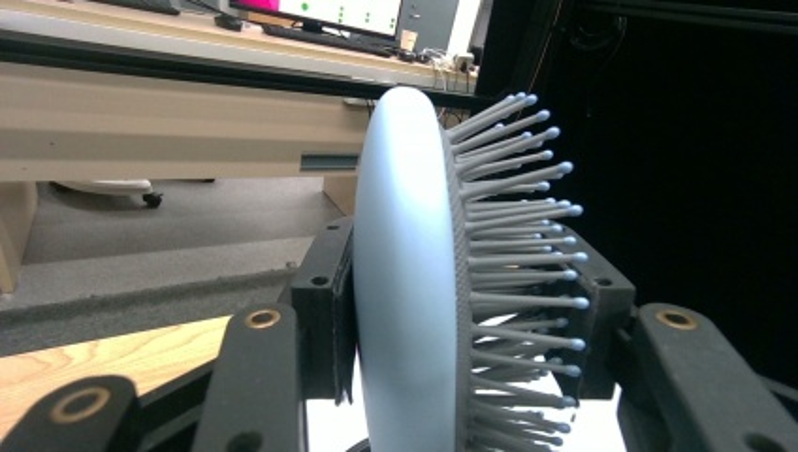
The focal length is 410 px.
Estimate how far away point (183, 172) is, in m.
1.211
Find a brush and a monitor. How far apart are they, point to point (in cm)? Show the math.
Brush: at (462, 264), depth ≈ 7.4 cm
Monitor: at (364, 19), depth ≈ 152.7 cm
Gap in the image plane ≈ 79.5 cm
Depth gap = 152.7 - 7.4 = 145.3 cm
Straight-line distance = sqrt(gap in the image plane^2 + depth gap^2) = sqrt(79.5^2 + 145.3^2) = 165.6 cm
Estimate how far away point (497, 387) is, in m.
0.081
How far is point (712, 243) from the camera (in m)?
1.033
